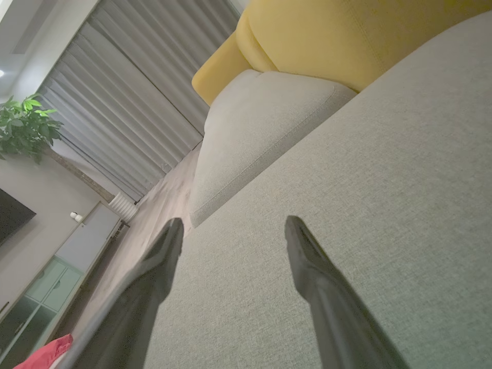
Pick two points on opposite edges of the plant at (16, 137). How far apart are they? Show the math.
Actual size ~ 80.4 cm
Opposite edges: (0, 158), (43, 106)
Size in pixels = sqrt((43 - 0)**2 + (158 - 106)**2) = 67 px
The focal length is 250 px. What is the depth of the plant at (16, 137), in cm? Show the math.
Depth = focal length * actual size / size in pixels = 250 * 80.4 / 67 = 300.0 cm
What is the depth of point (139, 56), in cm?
331.2
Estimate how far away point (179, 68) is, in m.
3.407
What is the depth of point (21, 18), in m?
2.701
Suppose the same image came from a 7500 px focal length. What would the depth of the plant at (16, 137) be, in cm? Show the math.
Depth = focal length * actual size / size in pixels = 7500 * 80.4 / 67 = 9000.0 cm
